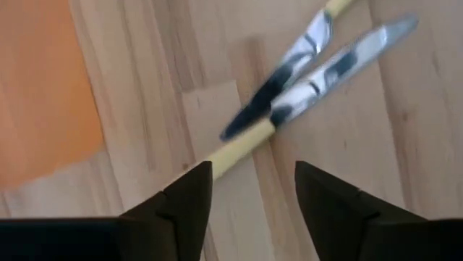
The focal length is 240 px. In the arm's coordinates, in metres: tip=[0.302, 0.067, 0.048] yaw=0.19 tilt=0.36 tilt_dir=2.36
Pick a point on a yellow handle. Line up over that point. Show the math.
Yellow handle: pixel (239, 148)
Going straight down, the gripper lands at: (265, 155)
Offset right in the picture ≈ -0.019 m
Offset up in the picture ≈ 0.006 m
Picture right, in the arm's axes = (cos(yaw), sin(yaw)) = (cos(0.19), sin(0.19)) = (0.982, 0.189)
Picture up, in the arm's axes = (-sin(yaw), cos(yaw)) = (-0.189, 0.982)
Move = offset right × picture right + offset up × picture up = -0.019 × (0.982, 0.189) + 0.006 × (-0.189, 0.982) = (-0.020, 0.002) m
New position = tip + move = (0.302, 0.067) + (-0.020, 0.002) = (0.282, 0.069) m
Distance to move = √((-0.020)² + 0.002²) = 0.02010 m
Lined up to begin with (within 0.02 m)? 0.02010 ≥ 0.02, so no
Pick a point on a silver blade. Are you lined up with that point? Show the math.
Silver blade: pixel (356, 56)
Going straight down, the gripper lands at: (265, 155)
Offset right in the picture ≈ 0.059 m
Offset up in the picture ≈ 0.066 m
Picture right, in the arm's axes = (cos(yaw), sin(yaw)) = (cos(0.19), sin(0.19)) = (0.982, 0.189)
Picture up, in the arm's axes = (-sin(yaw), cos(yaw)) = (-0.189, 0.982)
Move = offset right × picture right + offset up × picture up = 0.059 × (0.982, 0.189) + 0.066 × (-0.189, 0.982) = (0.045, 0.076) m
New position = tip + move = (0.302, 0.067) + (0.045, 0.076) = (0.347, 0.143) m
Distance to move = √(0.045² + 0.076²) = 0.088 m
Lined up (within 0.02 m)? 0.088 ≥ 0.02, so no
